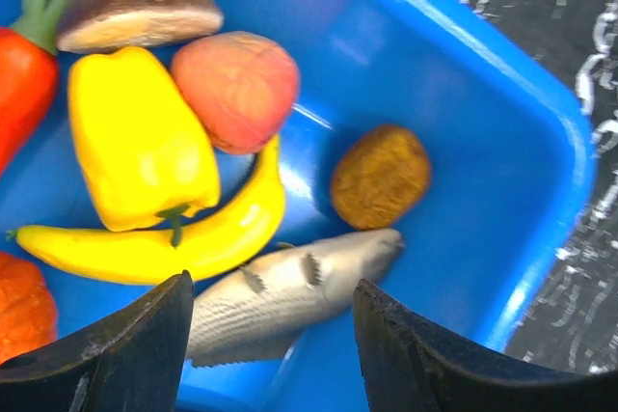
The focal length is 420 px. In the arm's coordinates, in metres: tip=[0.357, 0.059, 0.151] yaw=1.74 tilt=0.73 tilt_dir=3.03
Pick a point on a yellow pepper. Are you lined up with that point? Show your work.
Yellow pepper: pixel (146, 156)
Going straight down, the gripper lands at: (233, 240)
Offset right in the picture ≈ -0.045 m
Offset up in the picture ≈ 0.046 m
Picture right, in the arm's axes = (cos(yaw), sin(yaw)) = (cos(1.74), sin(1.74)) = (-0.168, 0.986)
Picture up, in the arm's axes = (-sin(yaw), cos(yaw)) = (-0.986, -0.168)
Move = offset right × picture right + offset up × picture up = -0.045 × (-0.168, 0.986) + 0.046 × (-0.986, -0.168) = (-0.038, -0.052) m
Target = tip + move = (0.357, 0.059) + (-0.038, -0.052) = (0.319, 0.007) m
Length of the move = √((-0.038)² + (-0.052)²) = 0.064 m
Lined up (within 0.02 m)? 0.064 ≥ 0.02, so no
